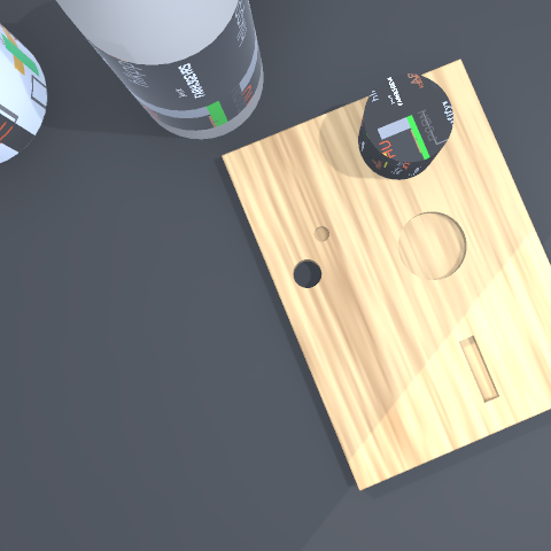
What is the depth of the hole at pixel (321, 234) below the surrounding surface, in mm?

3

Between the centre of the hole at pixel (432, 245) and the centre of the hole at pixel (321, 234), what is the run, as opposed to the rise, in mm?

50

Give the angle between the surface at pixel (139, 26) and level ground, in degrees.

62

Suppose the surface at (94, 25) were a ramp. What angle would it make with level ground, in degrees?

62

